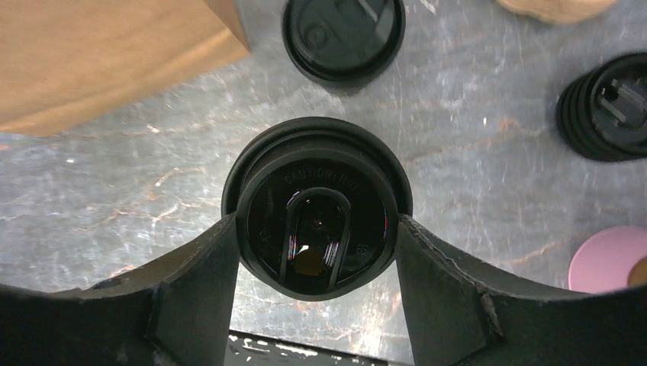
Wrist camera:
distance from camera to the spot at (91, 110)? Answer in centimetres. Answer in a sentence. In this image, the depth of the spot at (91, 110) is roughly 35.2cm.
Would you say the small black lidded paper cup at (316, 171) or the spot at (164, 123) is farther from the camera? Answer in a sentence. Of the small black lidded paper cup at (316, 171) and the spot at (164, 123), the one farther from the camera is the spot at (164, 123).
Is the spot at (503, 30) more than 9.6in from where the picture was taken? yes
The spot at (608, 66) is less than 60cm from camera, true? yes
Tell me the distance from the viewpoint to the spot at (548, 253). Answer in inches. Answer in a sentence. The estimated depth of the spot at (548, 253) from the camera is 13.1in.
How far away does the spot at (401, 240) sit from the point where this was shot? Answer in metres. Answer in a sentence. Looking through the camera, the spot at (401, 240) is about 0.124m away.
